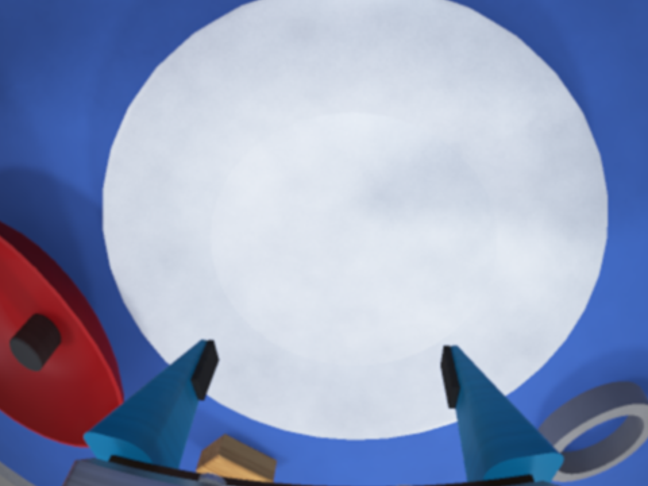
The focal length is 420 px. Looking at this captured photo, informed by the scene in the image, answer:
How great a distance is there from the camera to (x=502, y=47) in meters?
0.14

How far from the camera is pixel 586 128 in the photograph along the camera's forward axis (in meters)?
0.14

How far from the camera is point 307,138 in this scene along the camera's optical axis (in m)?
0.17

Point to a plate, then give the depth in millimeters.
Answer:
[354,207], 188 millimeters

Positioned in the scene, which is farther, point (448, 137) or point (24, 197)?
point (24, 197)

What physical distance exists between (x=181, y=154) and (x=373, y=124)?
0.277 ft

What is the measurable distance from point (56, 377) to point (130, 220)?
18.0 cm

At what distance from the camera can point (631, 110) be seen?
155 mm

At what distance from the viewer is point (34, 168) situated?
197 mm

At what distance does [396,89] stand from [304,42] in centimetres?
4.1

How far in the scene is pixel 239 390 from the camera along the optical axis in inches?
9.31

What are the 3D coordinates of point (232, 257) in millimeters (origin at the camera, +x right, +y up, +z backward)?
(-45, -7, -206)

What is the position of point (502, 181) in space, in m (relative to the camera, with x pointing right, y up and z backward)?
(0.079, 0.027, -0.173)

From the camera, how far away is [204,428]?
28.7cm

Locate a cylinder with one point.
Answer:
(35,342)

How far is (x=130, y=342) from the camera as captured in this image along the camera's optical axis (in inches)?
9.85

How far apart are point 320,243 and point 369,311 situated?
0.05m

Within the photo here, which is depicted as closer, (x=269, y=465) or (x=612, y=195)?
(x=612, y=195)

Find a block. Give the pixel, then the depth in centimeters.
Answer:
(236, 461), 27.3 centimeters
